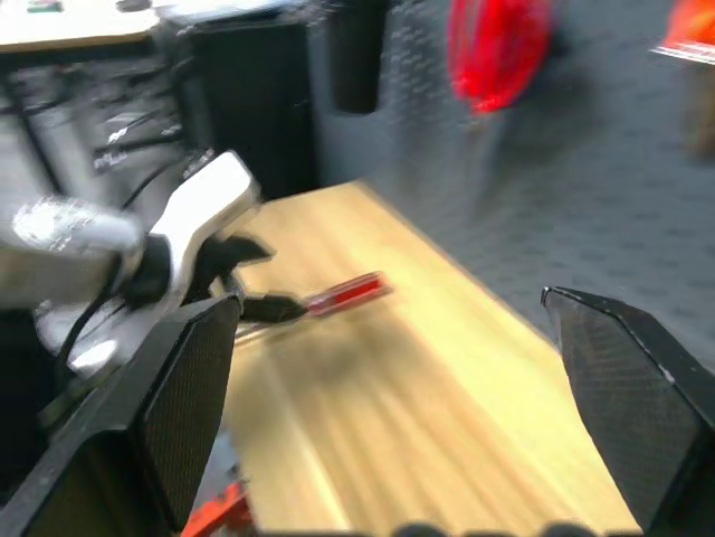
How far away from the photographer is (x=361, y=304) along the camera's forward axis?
468mm

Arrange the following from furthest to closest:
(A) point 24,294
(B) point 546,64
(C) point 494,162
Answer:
1. (C) point 494,162
2. (B) point 546,64
3. (A) point 24,294

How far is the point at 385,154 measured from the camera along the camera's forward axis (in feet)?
1.906

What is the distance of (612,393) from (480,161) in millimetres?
366

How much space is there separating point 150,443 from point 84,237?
9.60 inches

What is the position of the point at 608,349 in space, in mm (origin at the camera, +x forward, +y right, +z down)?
(79, 46, 15)

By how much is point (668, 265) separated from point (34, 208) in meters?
0.401

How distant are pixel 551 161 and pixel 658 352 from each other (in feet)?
1.008

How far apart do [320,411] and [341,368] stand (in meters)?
0.048

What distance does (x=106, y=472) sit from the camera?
59 millimetres

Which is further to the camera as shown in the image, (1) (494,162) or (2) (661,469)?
(1) (494,162)

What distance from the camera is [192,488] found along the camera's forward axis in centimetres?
7.4

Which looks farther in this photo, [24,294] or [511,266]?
[511,266]

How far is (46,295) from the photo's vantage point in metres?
0.256

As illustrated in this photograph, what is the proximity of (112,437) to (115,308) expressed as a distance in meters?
0.267

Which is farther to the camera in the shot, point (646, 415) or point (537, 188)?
point (537, 188)

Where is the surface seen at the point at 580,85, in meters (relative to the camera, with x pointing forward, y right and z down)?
(0.298, 0.156, -0.125)

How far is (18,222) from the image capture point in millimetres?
248

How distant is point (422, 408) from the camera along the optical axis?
35.9 centimetres

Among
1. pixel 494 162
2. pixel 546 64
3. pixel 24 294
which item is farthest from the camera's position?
pixel 494 162

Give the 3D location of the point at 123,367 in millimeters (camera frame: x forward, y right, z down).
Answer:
(70, -37, 16)

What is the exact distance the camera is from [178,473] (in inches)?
2.75

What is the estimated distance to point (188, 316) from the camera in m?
0.084
